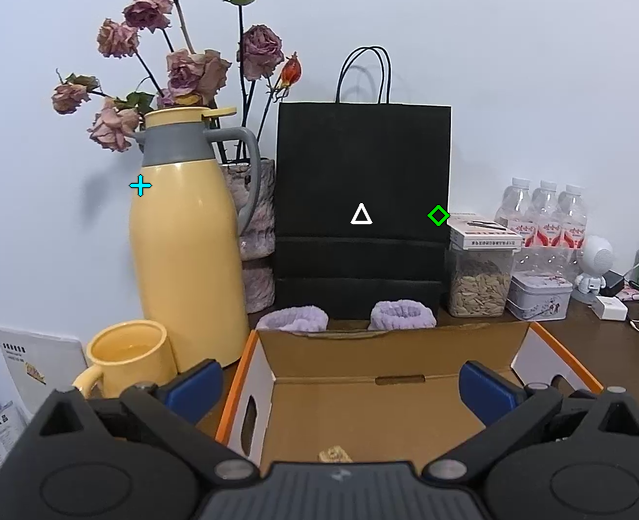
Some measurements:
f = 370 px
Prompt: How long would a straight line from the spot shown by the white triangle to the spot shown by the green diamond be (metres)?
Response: 0.113

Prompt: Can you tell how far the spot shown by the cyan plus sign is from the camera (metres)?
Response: 0.375

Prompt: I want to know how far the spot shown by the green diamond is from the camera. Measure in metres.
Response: 0.507

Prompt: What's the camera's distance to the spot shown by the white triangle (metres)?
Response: 0.525

